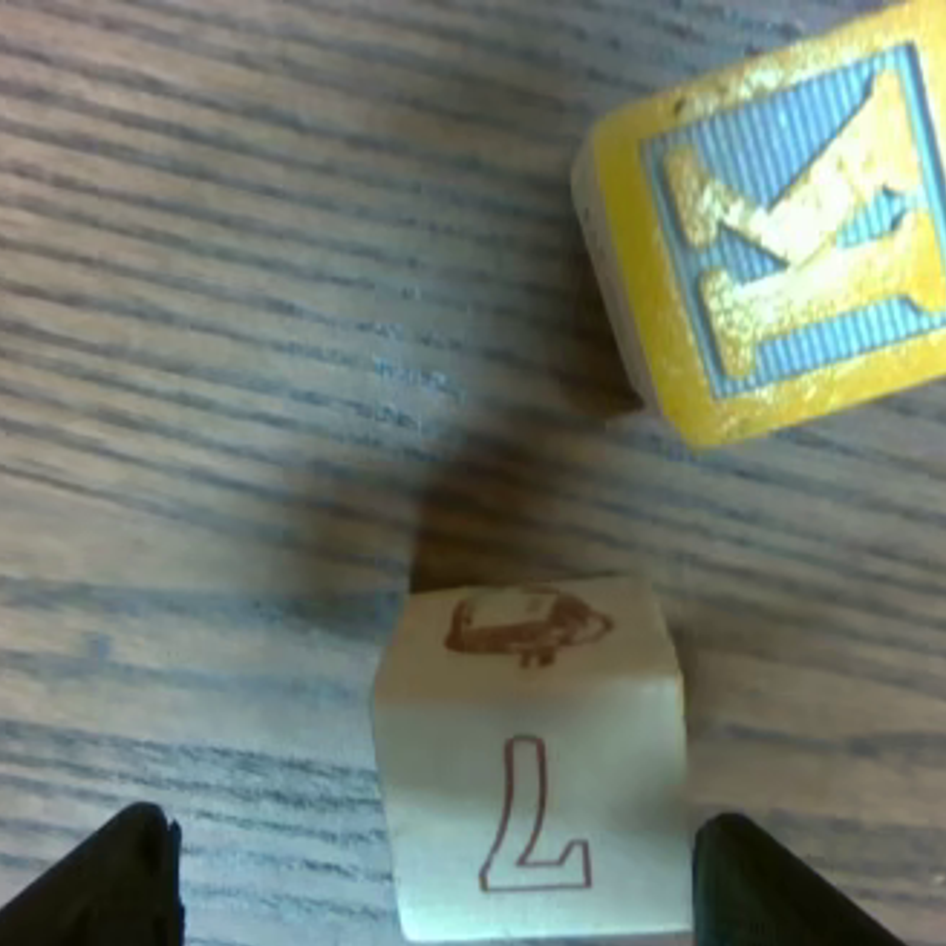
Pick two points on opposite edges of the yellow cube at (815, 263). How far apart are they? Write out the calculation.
Actual span ≈ 2.9 cm
Edge pixels: (751, 61), (859, 402)
Apparent span = sqrt((859 - 751)^2 + (402 - 61)^2) = 358 px
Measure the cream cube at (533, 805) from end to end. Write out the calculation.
Actual span ≈ 3.8 cm
Edge pixels: (524, 587), (539, 936)
Apparent span = sqrt((539 - 524)^2 + (936 - 587)^2) = 349 px
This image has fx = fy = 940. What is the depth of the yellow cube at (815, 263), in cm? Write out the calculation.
Distance from the camera = focal length * actual span / apparent span = 940 * 2.9 / 358 = 7.6 cm
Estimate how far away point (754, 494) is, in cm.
11.2
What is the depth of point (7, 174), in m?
0.11
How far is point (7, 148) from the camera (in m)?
0.11
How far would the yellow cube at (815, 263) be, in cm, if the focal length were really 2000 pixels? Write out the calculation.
Distance from the camera = focal length * actual span / apparent span = 2000 * 2.9 / 358 = 16.2 cm
